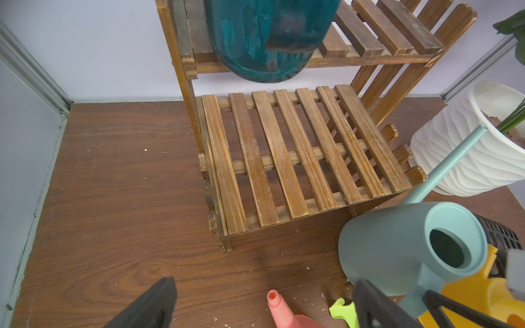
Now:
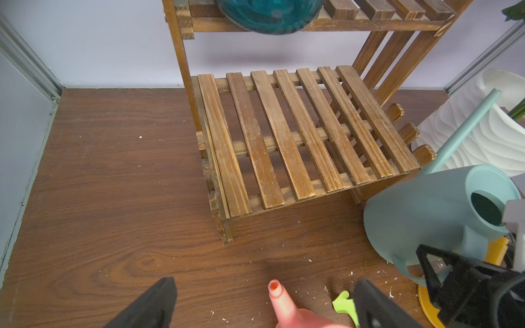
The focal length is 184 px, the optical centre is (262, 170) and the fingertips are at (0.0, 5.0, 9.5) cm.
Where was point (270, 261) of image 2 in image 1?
[270, 269]
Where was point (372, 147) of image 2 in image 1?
[366, 167]
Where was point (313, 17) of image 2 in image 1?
[306, 62]
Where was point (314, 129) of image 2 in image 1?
[311, 149]
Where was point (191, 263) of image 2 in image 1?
[195, 272]
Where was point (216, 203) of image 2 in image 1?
[215, 223]
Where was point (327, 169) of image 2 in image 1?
[321, 188]
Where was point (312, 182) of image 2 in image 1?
[307, 202]
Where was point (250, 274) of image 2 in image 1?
[251, 282]
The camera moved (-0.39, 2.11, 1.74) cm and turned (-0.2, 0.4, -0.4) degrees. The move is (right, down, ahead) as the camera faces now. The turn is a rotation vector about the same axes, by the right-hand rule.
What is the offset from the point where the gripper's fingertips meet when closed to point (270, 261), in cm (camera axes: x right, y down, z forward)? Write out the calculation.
Match in image 1: (270, 269)
Lens distortion: small
Corrected for the turn = (270, 269) rotated by (0.2, -0.4, 0.4) degrees = (268, 268)
Parallax in y = 268 - 261 = 7 px, too small to triangulate
Depth ≈ 33.1 cm
Right of the camera ≈ 1.5 cm
Down from the camera ≈ 15.4 cm
From the fingertips = (right, down, depth) - fingertips = (1.5, 15.4, 33.1) - (0.0, 5.0, 9.5) = (1.5, 10.4, 23.6) cm
Between the fingers? no
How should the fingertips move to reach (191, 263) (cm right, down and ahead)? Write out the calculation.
Match in image 1: (195, 272)
Lens distortion: small
Corrected for the turn = (195, 272) rotated by (0.2, -0.4, 0.4) degrees = (193, 271)
Parallax in y = 271 - 263 = 8 px, too small to triangulate
Depth ≈ 31.0 cm
Right of the camera ≈ -11.9 cm
Down from the camera ≈ 14.7 cm
From the fingertips = (right, down, depth) - fingertips = (-11.9, 14.7, 31.0) - (0.0, 5.0, 9.5) = (-11.9, 9.7, 21.5) cm
Between the fingers? no
